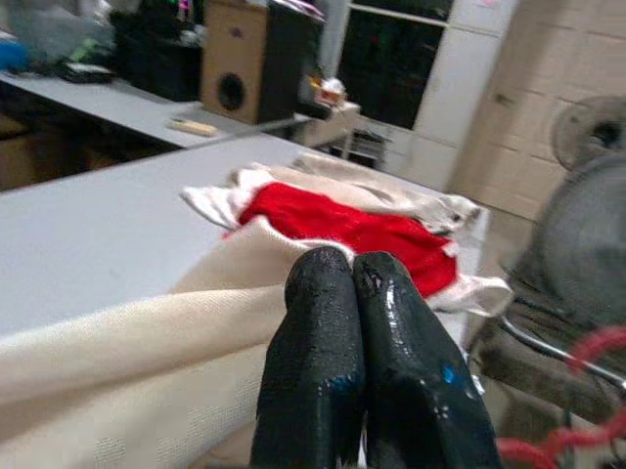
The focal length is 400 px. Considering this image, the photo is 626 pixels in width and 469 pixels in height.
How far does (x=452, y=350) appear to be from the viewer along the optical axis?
64mm

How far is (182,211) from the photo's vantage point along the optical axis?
652 millimetres

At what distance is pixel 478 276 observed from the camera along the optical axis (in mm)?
687

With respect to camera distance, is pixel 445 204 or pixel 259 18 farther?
pixel 259 18

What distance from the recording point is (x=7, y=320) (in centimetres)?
38.9

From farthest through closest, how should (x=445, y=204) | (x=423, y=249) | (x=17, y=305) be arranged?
(x=445, y=204) → (x=423, y=249) → (x=17, y=305)

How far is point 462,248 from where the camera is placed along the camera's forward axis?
762mm

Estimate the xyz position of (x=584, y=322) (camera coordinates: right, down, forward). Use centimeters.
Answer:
(65.2, 20.6, 94.0)

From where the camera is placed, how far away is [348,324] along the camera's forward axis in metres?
0.067

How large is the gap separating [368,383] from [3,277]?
0.519 meters

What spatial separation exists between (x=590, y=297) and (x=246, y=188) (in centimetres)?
80.7

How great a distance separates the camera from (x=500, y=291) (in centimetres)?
57.5

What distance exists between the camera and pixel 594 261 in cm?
86.3

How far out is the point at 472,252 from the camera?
76.0 centimetres

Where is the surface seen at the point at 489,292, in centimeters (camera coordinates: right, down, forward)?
(25.8, 8.1, 57.7)

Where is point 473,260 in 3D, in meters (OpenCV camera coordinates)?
(0.297, 0.043, 0.732)

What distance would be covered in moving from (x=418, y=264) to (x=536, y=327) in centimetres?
69.5

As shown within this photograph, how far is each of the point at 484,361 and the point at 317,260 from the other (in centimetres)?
107.4

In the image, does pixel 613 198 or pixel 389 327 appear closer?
pixel 389 327

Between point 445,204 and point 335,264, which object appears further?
point 445,204

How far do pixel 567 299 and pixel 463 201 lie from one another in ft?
1.349

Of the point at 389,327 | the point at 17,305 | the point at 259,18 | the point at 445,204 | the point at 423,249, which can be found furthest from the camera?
the point at 259,18
